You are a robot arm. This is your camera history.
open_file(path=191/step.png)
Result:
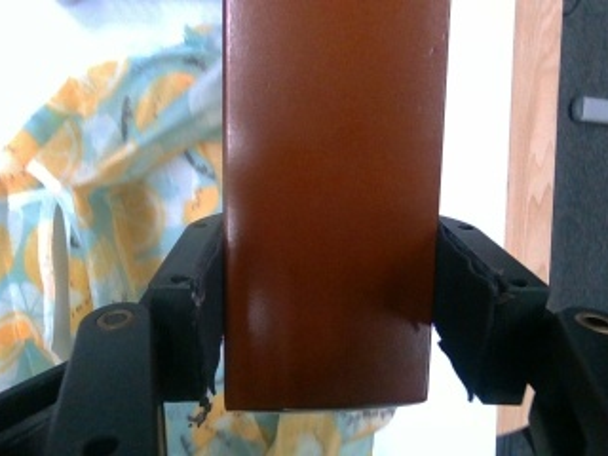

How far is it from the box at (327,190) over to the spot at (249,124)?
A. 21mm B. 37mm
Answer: A
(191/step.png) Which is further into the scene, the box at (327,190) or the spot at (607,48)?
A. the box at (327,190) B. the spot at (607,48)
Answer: B
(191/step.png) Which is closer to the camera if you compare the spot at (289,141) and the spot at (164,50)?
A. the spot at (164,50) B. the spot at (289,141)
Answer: B
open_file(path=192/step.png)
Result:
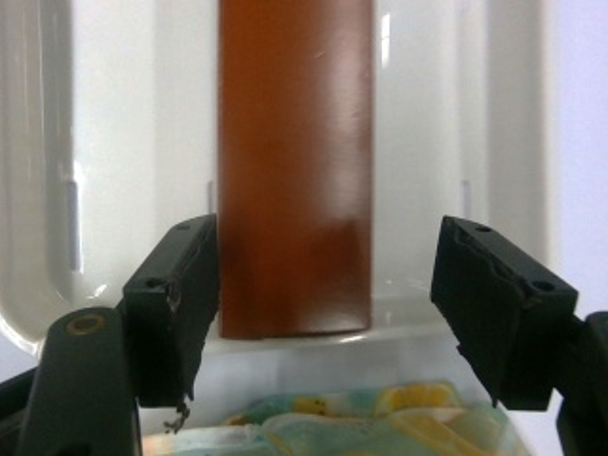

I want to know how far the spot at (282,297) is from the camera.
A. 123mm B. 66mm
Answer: A
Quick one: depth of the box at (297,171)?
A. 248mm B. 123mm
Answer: B
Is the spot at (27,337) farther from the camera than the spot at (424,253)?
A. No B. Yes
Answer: A
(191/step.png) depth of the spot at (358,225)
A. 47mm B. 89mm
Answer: B
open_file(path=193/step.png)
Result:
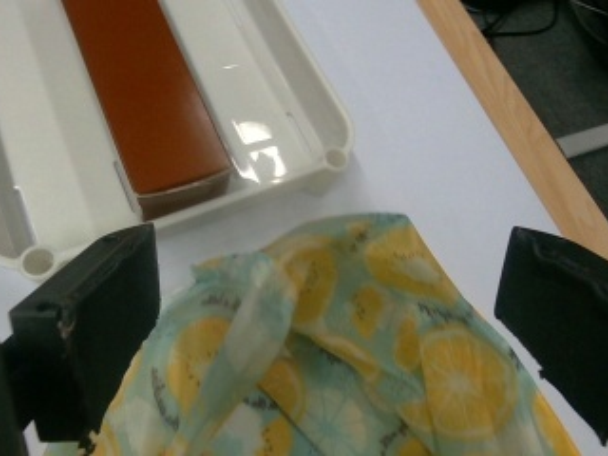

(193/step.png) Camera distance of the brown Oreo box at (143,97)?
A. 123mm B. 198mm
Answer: B
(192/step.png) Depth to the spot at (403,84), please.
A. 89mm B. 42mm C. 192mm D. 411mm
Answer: C
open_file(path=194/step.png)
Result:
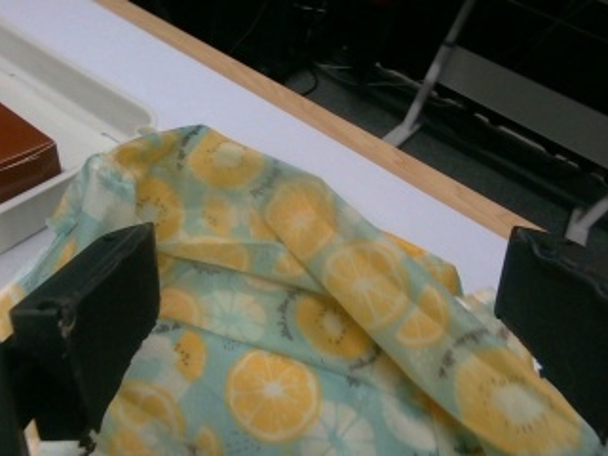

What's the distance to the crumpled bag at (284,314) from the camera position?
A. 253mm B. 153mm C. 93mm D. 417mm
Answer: A
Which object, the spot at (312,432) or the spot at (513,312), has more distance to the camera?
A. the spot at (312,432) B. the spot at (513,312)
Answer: A
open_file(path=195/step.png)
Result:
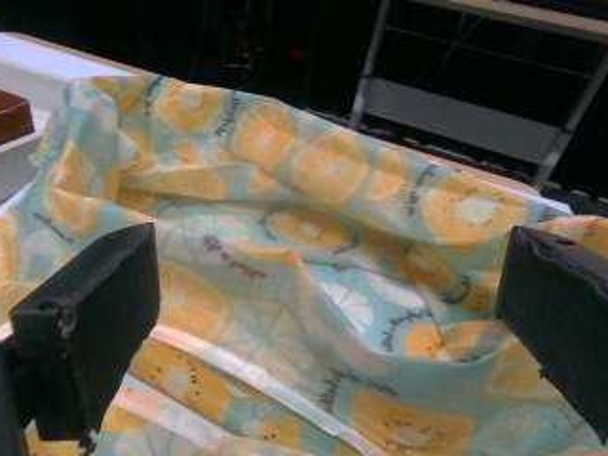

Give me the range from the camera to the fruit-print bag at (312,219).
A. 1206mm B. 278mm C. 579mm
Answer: B
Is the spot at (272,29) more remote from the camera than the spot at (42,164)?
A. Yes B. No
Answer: A
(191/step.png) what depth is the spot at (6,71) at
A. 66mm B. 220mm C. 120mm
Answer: B
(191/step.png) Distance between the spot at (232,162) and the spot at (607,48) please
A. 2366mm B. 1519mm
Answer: B
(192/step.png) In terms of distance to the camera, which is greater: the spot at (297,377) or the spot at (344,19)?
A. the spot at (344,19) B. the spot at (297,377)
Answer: B
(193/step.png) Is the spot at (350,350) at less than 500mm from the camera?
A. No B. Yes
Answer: B
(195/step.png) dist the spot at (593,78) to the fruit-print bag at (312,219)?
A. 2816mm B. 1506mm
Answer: B
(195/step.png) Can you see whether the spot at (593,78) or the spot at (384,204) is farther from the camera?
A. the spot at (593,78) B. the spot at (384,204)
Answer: A
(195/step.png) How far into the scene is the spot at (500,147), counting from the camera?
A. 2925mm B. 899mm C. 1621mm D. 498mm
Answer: C
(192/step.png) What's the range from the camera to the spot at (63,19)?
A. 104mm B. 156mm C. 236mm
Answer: B
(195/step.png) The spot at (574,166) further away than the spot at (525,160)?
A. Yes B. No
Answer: A
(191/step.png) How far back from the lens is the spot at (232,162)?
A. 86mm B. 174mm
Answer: A
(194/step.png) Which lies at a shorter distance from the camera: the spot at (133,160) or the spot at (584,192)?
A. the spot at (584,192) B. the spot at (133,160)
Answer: B
